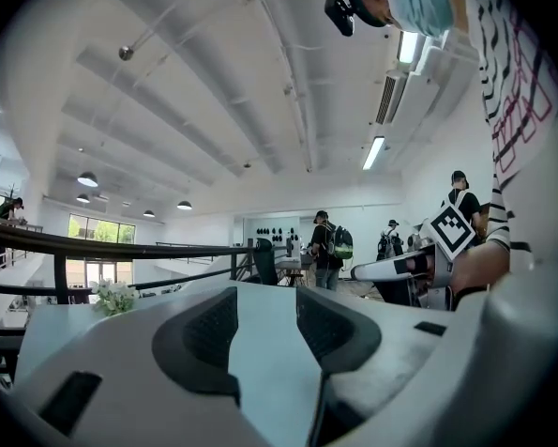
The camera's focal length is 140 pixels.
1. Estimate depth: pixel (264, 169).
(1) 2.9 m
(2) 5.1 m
2
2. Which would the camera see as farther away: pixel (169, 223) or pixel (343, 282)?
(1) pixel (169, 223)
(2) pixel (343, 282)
1
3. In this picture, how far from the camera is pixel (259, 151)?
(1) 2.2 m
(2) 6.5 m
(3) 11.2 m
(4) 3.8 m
4
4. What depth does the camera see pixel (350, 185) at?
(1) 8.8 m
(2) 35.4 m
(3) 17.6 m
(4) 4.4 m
4
